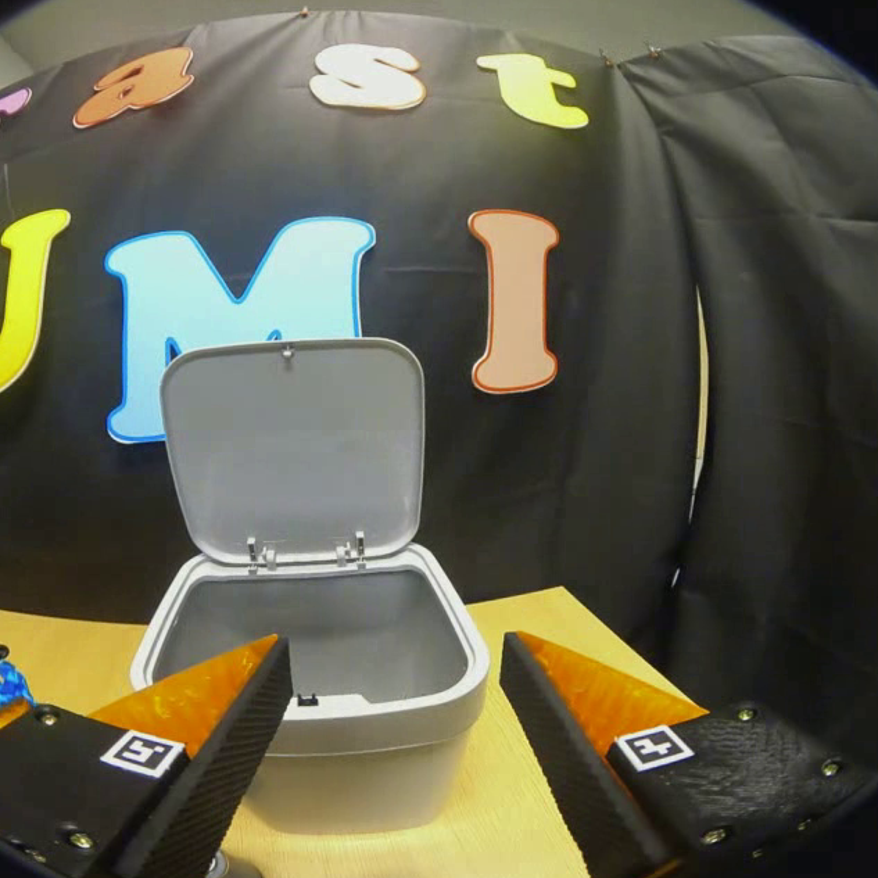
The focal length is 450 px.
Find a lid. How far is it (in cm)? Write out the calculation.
Location: (293, 415)
Endpoints: (170, 456), (422, 446)
Size in the image = √((422 − 170)² + (456 − 446)²) = 252 px
Actual size ≈ 18.3 cm
Depth = focal length × actual size / size in the image = 450 × 18.3 / 252 = 32.7 cm
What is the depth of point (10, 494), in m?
0.475
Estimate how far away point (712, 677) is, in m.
0.557
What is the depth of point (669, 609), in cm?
69.3
